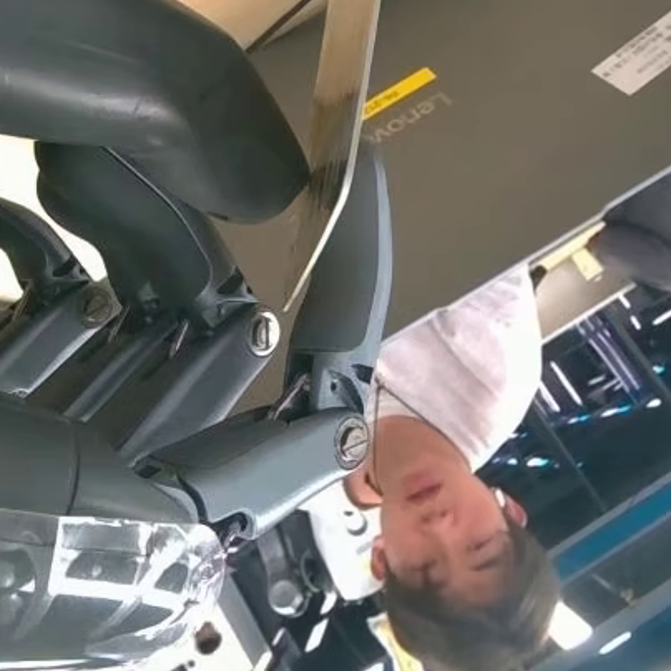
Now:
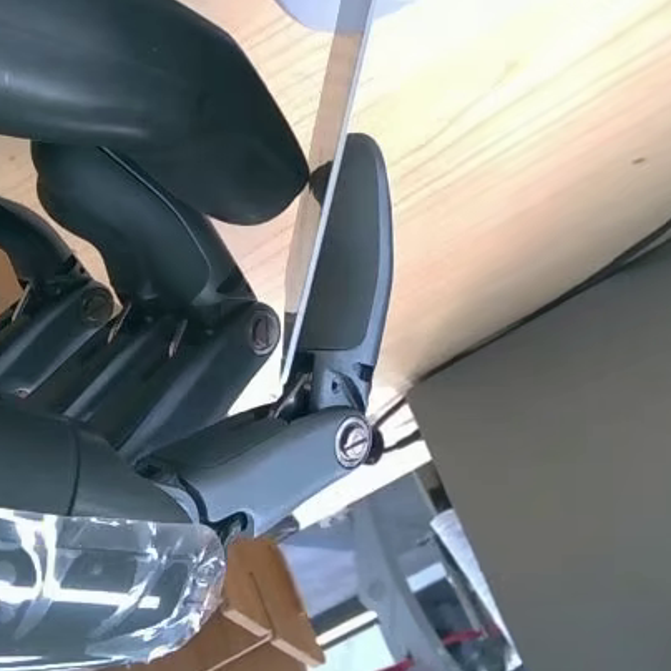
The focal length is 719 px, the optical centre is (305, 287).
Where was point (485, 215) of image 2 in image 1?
out of view
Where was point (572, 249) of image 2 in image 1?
[223, 8]
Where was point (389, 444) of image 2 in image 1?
hidden
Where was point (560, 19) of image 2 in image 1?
out of view
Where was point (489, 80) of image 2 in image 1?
out of view
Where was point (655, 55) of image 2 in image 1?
out of view
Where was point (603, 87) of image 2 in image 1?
out of view
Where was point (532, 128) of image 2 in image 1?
out of view
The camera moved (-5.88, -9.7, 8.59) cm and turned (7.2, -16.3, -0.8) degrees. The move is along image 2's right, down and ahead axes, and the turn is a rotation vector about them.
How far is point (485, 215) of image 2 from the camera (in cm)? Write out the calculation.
Match in image 1: out of view, so can't triangulate
Depth by eye ≈ 31.5 cm
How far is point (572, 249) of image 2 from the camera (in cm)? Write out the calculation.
Match in image 1: (223, 8)
Lens distortion: small
With the camera's turn undone = (223, 8) rotated by (-7.2, 16.3, 0.8) degrees = (432, 106)
Parallax in y = 106 − 249 = -143 px
Pixels from centre = 106 − 287 = -181 px
Depth = (focal length × move down − pixels from centre × move ahead) ÷ parallax = (719 × (-9.7) − (-181) × 8.59) ÷ (-143) = (-6974.3 − (-1554.79)) ÷ (-143) = -5419.51 ÷ (-143) = 37.9 cm
